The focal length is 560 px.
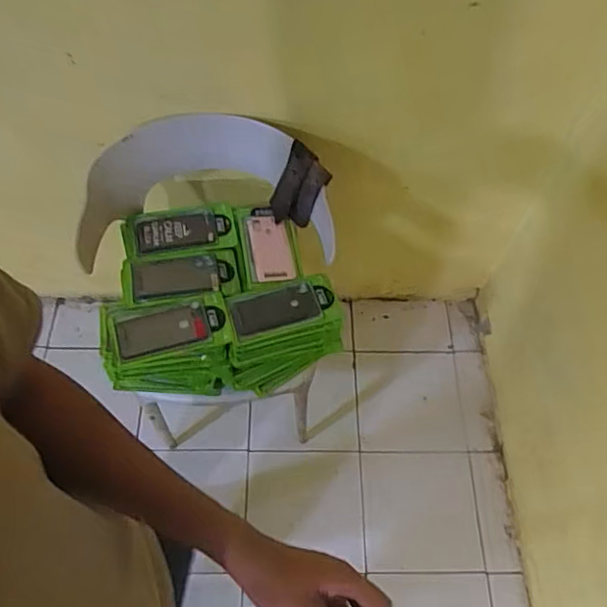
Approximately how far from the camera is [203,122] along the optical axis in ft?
3.413

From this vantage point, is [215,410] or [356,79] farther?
[215,410]

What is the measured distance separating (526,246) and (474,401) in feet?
1.451

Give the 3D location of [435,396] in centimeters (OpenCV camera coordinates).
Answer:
(36.1, 25.5, 154.0)

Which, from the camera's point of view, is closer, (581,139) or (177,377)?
(177,377)

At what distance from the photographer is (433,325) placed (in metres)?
1.644

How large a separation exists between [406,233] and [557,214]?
35.2 centimetres

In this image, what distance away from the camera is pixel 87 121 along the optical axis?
3.592 ft

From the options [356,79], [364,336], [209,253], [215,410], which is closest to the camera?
[356,79]

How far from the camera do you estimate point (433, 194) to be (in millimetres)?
1287

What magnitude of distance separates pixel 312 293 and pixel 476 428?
729 millimetres

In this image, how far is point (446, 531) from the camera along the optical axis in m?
1.370

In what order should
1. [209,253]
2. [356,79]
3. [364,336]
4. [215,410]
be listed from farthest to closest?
[364,336] > [215,410] > [209,253] > [356,79]

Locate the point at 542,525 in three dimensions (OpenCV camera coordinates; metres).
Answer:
(0.533, 0.495, 1.246)

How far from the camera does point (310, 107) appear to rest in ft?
3.543

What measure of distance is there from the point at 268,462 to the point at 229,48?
0.989 metres

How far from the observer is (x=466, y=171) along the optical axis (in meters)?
1.233

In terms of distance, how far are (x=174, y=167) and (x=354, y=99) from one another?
15.44 inches

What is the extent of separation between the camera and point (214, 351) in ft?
3.240

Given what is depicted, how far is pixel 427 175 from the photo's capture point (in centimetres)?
123.5

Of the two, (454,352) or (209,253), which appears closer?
(209,253)

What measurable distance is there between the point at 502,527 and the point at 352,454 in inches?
16.10

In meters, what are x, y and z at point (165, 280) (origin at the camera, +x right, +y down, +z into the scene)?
(-0.253, -0.041, 1.031)
